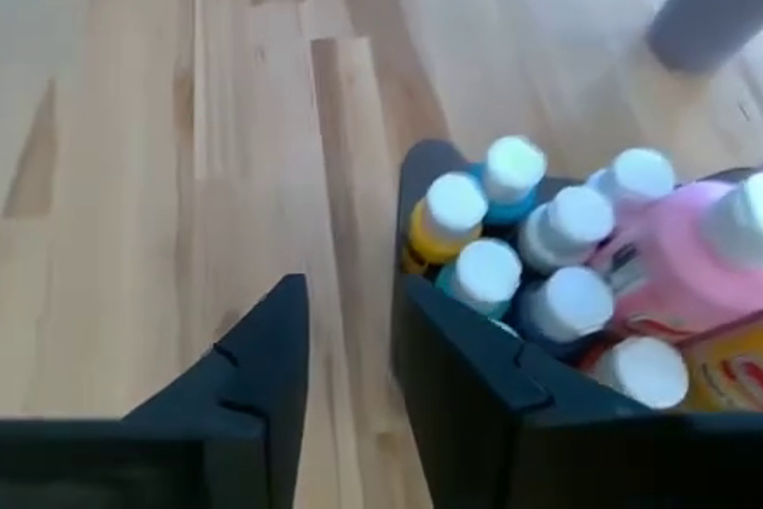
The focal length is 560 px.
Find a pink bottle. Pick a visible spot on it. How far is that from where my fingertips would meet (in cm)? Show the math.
Where the fingertips would meet: at (359, 291), depth ~ 10.9 cm
Pink bottle: at (699, 267), depth ~ 19.5 cm
Forward = object depth - fingertip depth = 19.5 - 10.9 = 8.6 cm
Right of the fingertips ~ 12.8 cm
Down from the fingertips ~ 0.6 cm
Straight-line distance = sqrt(forward**2 + right**2 + down**2) = sqrt(8.6**2 + 12.8**2 + 0.6**2) = 15.4 cm
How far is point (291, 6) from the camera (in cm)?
44.2
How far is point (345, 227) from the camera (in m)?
0.35
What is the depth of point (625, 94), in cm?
39.8
